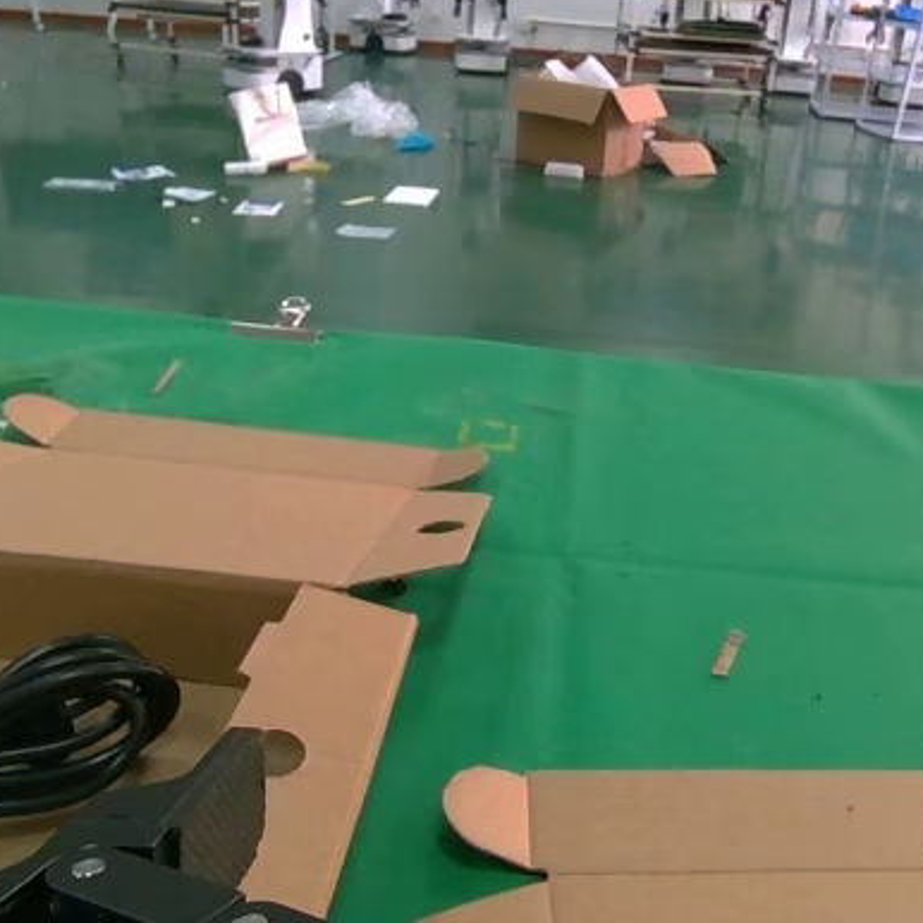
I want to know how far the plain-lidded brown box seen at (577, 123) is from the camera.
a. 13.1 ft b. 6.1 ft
a. 13.1 ft

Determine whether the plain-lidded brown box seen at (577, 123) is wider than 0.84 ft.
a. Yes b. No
a. Yes

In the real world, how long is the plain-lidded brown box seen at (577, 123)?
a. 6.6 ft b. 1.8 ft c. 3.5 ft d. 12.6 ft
b. 1.8 ft

